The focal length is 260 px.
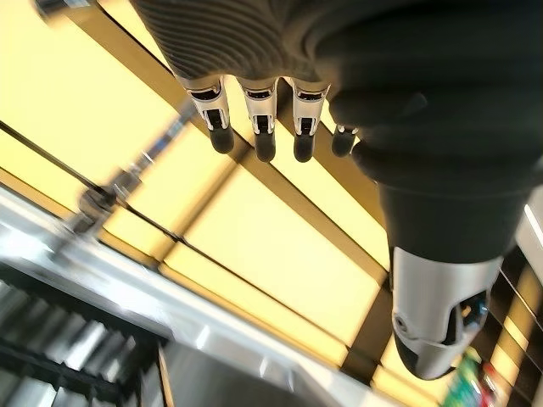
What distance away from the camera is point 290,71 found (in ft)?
0.247

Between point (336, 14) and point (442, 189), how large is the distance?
4.2 cm

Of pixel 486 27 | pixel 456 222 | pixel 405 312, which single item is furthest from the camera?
pixel 405 312

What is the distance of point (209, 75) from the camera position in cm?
8.6

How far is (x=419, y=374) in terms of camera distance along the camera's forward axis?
0.104 meters

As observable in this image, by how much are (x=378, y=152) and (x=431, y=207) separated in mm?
18

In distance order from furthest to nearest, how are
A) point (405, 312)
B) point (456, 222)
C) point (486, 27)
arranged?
point (405, 312) > point (456, 222) > point (486, 27)

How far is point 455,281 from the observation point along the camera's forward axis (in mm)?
74

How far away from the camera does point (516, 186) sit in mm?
55

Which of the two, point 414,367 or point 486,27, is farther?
point 414,367

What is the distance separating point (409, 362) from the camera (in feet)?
0.343

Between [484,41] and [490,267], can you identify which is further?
[490,267]

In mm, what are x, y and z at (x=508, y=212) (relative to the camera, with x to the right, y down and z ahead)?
(53, -1, 61)

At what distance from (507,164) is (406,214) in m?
0.023

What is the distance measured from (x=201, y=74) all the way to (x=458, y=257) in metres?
0.092

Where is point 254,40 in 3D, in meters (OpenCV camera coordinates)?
(-0.006, -0.044, 0.066)

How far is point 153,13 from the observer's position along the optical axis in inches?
2.61

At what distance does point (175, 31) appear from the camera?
0.229ft

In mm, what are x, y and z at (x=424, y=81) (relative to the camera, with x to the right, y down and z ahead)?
(27, -26, 50)

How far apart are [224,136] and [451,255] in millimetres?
138

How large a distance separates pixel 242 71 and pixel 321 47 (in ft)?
0.100

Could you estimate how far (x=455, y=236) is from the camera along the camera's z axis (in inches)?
2.61

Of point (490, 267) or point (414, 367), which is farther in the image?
point (414, 367)
